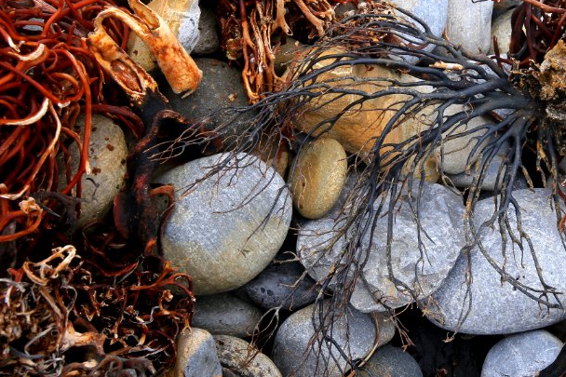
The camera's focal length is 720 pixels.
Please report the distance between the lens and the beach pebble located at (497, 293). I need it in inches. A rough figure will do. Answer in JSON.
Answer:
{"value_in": 18}
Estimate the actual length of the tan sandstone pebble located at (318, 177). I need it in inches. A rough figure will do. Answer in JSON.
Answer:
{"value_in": 2}
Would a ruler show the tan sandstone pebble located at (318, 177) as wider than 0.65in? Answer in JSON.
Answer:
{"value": true}
